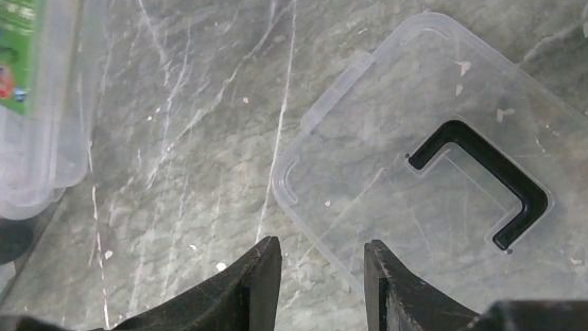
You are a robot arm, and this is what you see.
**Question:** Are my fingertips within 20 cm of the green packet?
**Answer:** yes

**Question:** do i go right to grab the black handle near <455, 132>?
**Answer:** yes

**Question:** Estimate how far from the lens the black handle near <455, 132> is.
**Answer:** around 25.5 cm

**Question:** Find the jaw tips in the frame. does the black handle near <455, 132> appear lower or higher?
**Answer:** higher

